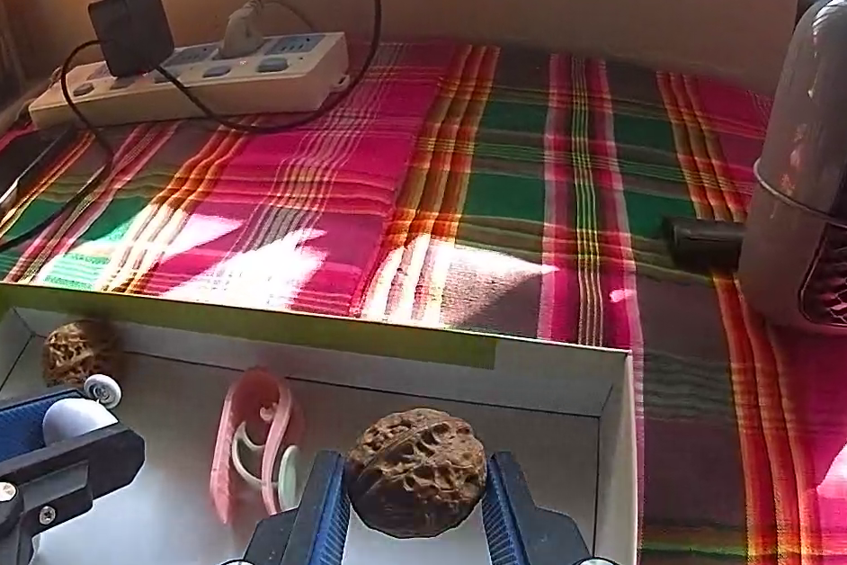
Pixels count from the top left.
Answer false or true: the pink clip is to the left of the wrinkled brown walnut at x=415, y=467.
true
Suppose the wrinkled brown walnut stays put and the pink clip gets nudged away from it. Seen from the camera, does the pink clip slide left or right?
left
